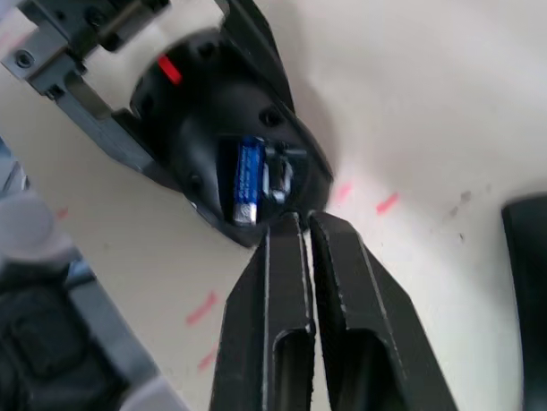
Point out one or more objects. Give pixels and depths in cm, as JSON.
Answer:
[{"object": "mouse cover", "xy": [533, 249], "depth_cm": 14.5}]

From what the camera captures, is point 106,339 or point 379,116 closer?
point 379,116

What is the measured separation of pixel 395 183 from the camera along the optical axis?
0.166 metres

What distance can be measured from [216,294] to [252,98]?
9.8 centimetres

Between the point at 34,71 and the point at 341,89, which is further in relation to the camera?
the point at 341,89

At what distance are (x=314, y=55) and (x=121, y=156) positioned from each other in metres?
0.107

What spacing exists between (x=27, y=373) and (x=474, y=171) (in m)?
0.354

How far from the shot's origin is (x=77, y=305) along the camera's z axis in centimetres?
34.3

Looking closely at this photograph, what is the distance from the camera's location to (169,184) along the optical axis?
17.5cm

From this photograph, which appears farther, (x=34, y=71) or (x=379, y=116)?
(x=379, y=116)

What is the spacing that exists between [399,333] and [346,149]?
123 millimetres

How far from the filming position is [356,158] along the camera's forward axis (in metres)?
0.171

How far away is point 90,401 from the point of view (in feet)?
1.017

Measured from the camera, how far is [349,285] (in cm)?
6.6

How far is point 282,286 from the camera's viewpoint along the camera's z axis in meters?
0.065

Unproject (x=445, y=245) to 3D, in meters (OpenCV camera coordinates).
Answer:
(0.077, 0.018, 0.159)

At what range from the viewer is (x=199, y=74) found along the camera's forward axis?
0.160m

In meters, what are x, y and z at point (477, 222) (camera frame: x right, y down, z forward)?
(0.090, 0.007, 0.156)
